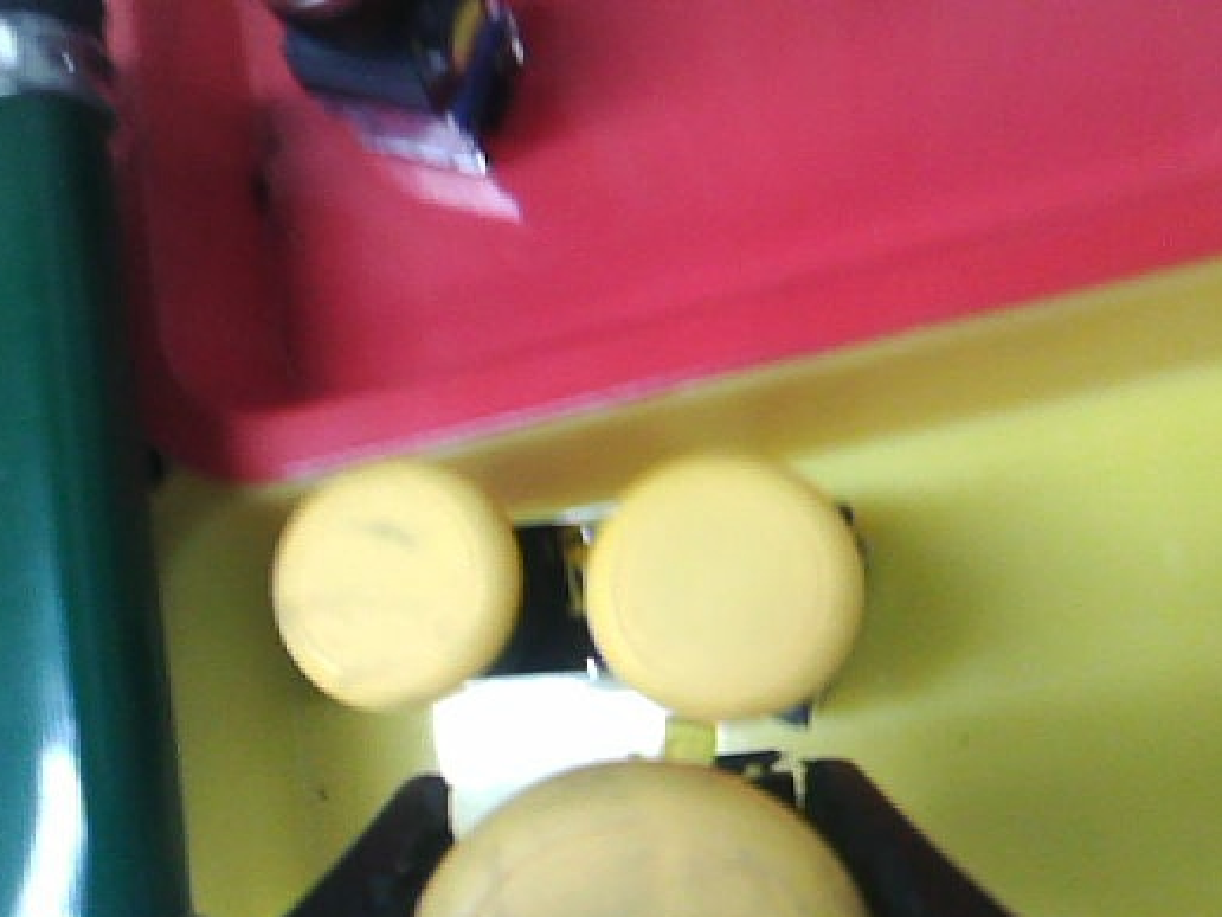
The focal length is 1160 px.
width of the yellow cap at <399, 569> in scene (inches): 1.5
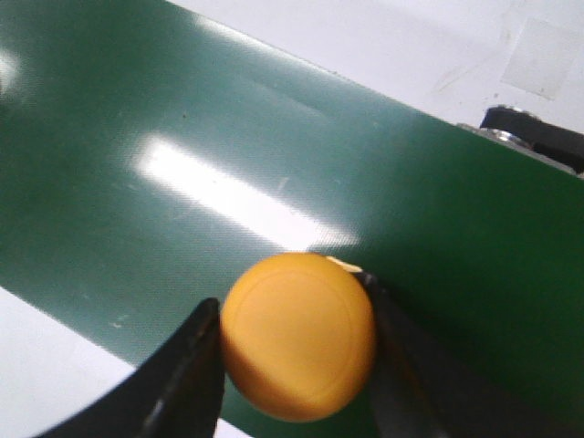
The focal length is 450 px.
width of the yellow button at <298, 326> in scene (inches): 1.3
